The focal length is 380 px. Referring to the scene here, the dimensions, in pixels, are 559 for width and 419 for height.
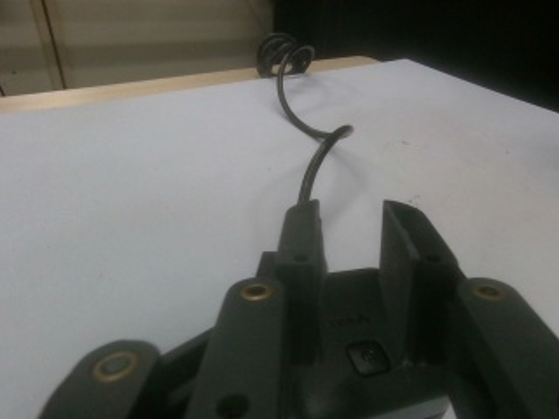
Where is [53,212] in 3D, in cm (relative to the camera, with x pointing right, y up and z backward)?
(-14.5, -0.2, -25.7)

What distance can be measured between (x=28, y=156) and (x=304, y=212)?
0.934 feet

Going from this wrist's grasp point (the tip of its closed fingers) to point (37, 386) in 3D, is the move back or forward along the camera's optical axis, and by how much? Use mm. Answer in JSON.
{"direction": "forward", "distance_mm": 55}

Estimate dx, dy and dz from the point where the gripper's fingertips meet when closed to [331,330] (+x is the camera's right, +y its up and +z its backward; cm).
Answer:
(-0.3, -3.6, -1.9)

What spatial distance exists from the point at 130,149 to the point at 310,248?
0.286 m

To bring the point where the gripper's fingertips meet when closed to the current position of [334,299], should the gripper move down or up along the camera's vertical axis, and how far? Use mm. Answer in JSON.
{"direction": "down", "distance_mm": 28}

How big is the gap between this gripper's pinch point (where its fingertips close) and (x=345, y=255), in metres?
0.139

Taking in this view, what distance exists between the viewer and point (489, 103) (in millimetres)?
546

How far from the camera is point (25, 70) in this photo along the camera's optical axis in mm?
1311

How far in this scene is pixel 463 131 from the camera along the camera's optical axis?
441 millimetres

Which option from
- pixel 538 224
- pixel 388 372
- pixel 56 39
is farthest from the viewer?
pixel 56 39

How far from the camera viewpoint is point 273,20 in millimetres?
1675

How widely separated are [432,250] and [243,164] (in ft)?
0.858

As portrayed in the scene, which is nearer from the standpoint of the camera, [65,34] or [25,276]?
[25,276]

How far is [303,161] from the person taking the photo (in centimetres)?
34.2

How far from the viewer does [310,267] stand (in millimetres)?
75

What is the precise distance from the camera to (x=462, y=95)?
0.562 meters

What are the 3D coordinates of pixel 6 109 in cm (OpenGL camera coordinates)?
(-28.7, 10.6, -42.4)

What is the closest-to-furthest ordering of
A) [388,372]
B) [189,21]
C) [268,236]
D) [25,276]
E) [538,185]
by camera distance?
[388,372] < [25,276] < [268,236] < [538,185] < [189,21]

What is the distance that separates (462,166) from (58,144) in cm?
36.8

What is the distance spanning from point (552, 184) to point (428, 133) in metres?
0.138

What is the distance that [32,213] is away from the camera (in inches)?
10.01

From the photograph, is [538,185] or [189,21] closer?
[538,185]

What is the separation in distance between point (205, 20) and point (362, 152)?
1456mm

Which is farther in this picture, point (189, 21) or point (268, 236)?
point (189, 21)

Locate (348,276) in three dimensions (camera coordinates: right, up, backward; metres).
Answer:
(0.029, -0.028, -0.154)

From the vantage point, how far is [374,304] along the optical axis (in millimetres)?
141
